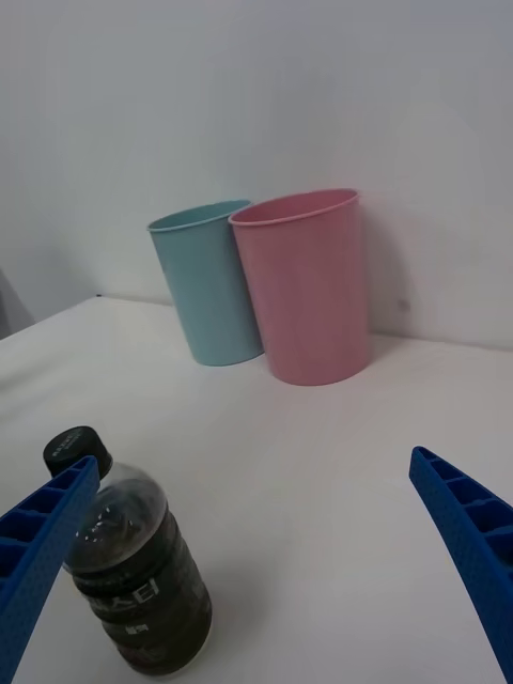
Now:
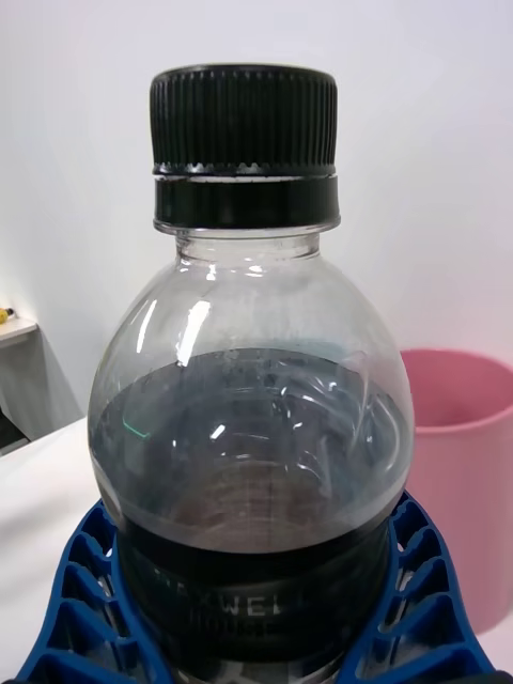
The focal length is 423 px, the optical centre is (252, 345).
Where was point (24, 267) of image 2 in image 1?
out of view
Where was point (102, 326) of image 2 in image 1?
[53, 240]
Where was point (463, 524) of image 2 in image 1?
[322, 293]
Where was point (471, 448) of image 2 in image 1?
[318, 231]
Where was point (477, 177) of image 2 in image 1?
[326, 47]
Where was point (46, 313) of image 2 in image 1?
out of view
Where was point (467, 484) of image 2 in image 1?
[320, 260]
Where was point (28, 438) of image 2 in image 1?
out of view
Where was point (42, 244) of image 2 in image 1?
out of view
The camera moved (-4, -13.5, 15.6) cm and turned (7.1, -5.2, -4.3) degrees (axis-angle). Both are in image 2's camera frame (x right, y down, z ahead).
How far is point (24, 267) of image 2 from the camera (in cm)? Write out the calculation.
In image 1: out of view, so can't triangulate
Estimated depth ~ 142.7 cm
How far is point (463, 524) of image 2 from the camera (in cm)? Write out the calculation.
In image 1: (322, 293)
Lens distortion: small
Without the rotation = (322, 293) rotated by (-7.1, 5.2, 4.3) degrees = (363, 352)
Parallax in y = 352 - 524 = -172 px
Pixels from centre = 352 - 345 = 7 px
Depth = (focal length * move down - pixels from centre * move ahead) / parallax = (423 * (-13.5) - 7 * 15.6) / (-172) = (-5710.5 - 109.2) / (-172) = -5819.7 / (-172) = 33.8 cm
